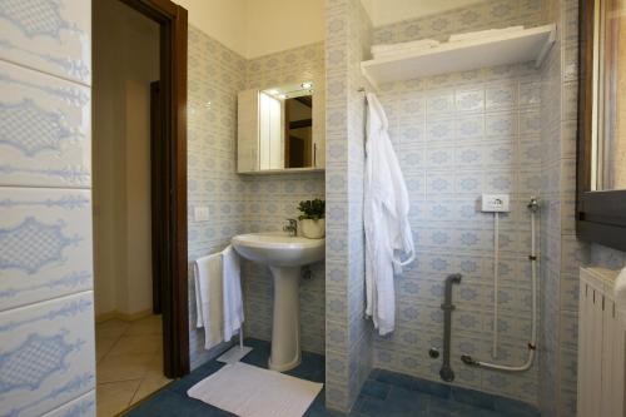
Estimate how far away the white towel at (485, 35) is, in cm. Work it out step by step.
Edges: (447, 40), (524, 29)
True size ≈ 35.5 cm
Apparent size = sqrt((524 - 447)^2 + (40 - 29)^2) = 78 px
Focal length ≈ 290 px
Depth = focal length * true size / apparent size = 290 * 35.5 / 78 = 132.0 cm
